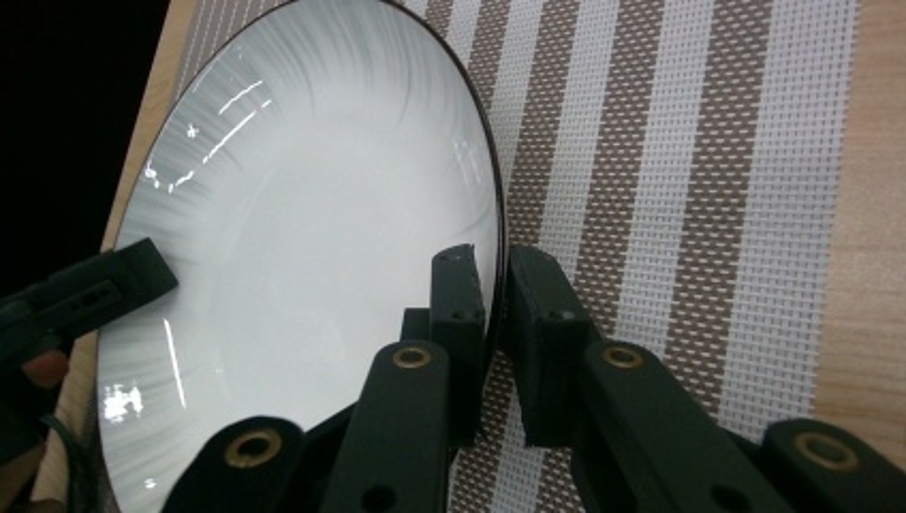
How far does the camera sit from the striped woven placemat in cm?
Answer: It's about 10.9 centimetres away.
